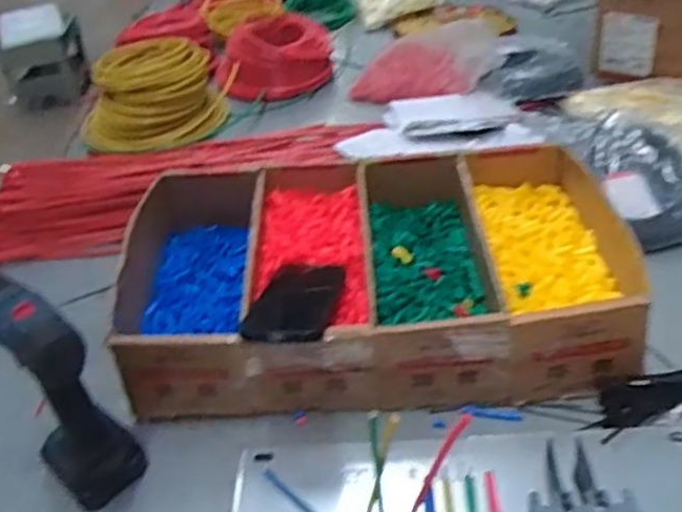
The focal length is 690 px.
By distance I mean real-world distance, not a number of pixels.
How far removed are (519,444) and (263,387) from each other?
242mm

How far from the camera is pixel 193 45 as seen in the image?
47.32 inches

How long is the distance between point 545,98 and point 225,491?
0.82 m

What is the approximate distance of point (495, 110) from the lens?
3.860 ft

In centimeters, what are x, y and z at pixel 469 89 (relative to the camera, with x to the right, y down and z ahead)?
(22.5, -29.4, 120.3)

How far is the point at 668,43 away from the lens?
113.9cm

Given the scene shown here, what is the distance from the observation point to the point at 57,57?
237.0cm

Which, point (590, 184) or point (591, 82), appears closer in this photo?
point (590, 184)

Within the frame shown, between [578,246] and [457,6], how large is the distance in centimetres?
100.4

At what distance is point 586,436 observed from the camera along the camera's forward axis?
25.05 inches

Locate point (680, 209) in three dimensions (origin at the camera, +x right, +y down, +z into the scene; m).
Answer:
(0.420, -0.059, 0.872)

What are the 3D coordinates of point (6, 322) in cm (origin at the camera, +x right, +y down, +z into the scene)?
(-26.9, 5.3, 54.2)

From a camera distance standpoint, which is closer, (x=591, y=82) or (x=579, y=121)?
(x=579, y=121)

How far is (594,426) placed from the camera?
656mm

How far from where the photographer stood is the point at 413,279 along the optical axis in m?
0.79

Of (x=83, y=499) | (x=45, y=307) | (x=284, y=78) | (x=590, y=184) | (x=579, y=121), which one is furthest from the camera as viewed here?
(x=284, y=78)

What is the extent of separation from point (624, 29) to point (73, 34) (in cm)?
194.6

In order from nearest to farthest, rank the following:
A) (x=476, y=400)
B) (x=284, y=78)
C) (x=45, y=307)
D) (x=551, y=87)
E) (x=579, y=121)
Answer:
1. (x=45, y=307)
2. (x=476, y=400)
3. (x=579, y=121)
4. (x=551, y=87)
5. (x=284, y=78)

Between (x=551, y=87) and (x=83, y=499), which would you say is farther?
(x=551, y=87)

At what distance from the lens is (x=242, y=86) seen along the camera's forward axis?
126.8cm

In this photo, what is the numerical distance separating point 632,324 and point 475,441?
179 millimetres

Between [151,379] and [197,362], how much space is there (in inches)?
2.22

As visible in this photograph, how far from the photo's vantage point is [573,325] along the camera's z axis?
0.64 metres
